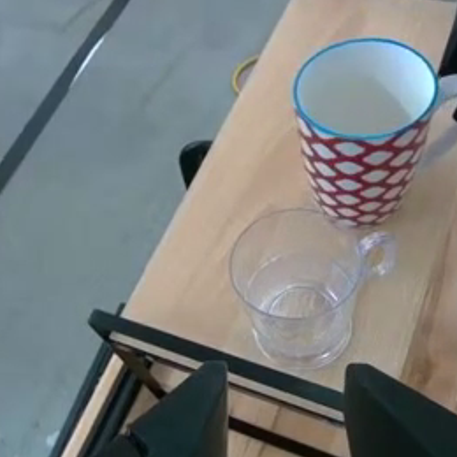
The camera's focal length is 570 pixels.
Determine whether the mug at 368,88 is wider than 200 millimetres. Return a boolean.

False

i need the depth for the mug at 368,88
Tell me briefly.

I'd estimate 349 millimetres.

